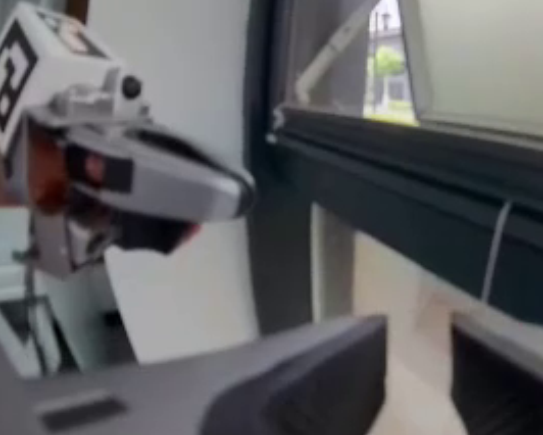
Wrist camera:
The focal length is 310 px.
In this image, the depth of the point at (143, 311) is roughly 58.9 centimetres.
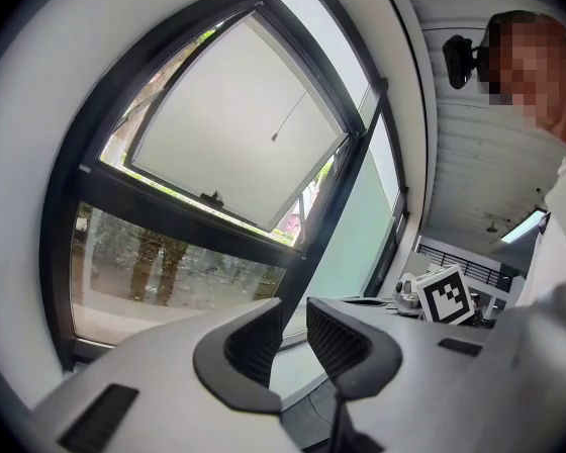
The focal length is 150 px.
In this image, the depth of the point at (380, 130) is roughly 112.8 centimetres.
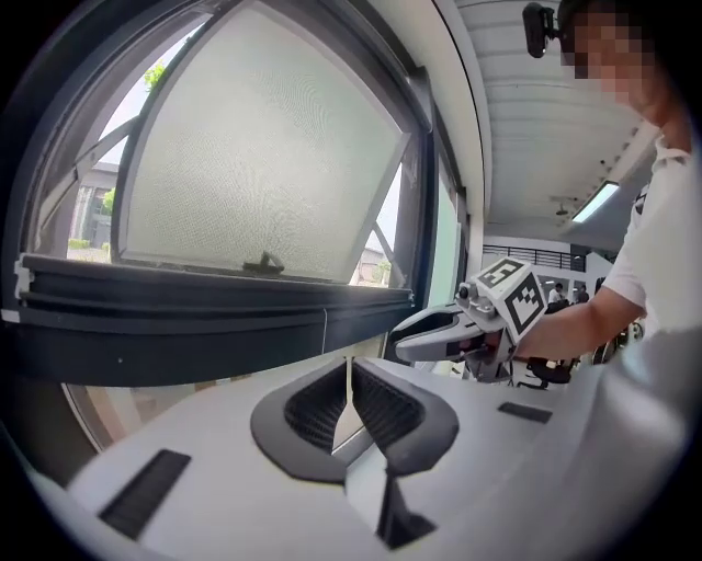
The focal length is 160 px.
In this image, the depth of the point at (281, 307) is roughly 20.5 centimetres.
